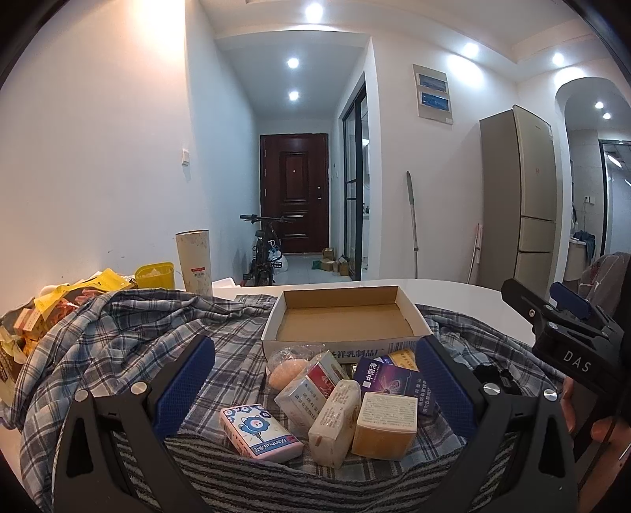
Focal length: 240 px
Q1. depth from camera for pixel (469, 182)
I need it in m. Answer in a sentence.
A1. From where the picture was taken, pixel (469, 182) is about 1.576m away.

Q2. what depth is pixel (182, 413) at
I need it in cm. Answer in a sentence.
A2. Relative to the camera, pixel (182, 413) sits at a depth of 6.9cm.

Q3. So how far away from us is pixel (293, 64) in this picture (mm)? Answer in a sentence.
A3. The camera is separated from pixel (293, 64) by 1833mm.

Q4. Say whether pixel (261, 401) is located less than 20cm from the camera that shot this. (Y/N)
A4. N

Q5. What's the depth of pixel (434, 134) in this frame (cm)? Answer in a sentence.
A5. Looking through the camera, pixel (434, 134) is about 147.1cm away.

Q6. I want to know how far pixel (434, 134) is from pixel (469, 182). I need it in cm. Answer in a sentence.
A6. The distance from pixel (434, 134) to pixel (469, 182) is 47.8cm.

